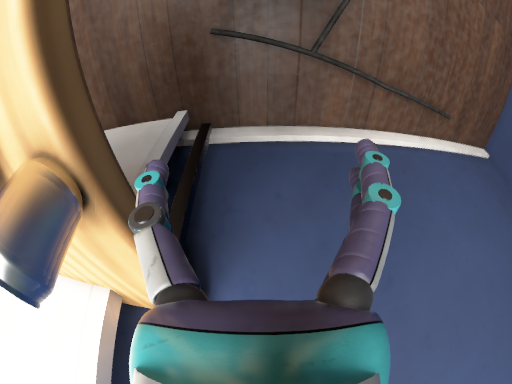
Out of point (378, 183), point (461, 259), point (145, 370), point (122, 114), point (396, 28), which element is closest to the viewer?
point (145, 370)

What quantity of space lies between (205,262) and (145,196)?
0.477m

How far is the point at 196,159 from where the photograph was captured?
0.713 m

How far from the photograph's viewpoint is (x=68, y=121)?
0.086m

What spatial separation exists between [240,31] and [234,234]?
0.747 meters

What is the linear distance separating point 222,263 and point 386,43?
1.089m

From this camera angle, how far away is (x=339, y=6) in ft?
1.697

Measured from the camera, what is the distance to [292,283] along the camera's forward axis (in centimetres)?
47.5

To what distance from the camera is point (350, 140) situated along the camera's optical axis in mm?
902

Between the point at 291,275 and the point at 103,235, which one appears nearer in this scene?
the point at 103,235

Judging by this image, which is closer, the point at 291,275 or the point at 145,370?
the point at 145,370

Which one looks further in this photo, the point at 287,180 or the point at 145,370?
the point at 287,180

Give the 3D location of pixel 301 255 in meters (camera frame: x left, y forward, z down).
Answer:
(-0.124, 0.529, 0.172)

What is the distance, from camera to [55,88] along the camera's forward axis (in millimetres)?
68

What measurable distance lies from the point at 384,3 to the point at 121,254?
3.744ft

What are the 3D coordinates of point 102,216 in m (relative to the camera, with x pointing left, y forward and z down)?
(0.127, 0.135, 0.020)

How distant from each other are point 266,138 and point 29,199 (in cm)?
88.3

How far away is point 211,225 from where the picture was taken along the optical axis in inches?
23.77

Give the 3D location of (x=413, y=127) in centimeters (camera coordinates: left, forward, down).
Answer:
(-92.9, 91.8, -38.1)

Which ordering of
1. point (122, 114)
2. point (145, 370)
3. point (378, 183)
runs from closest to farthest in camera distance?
1. point (145, 370)
2. point (378, 183)
3. point (122, 114)

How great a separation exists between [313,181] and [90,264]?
0.700 metres

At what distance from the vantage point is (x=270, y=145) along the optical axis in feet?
2.949

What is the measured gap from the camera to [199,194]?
0.695 meters
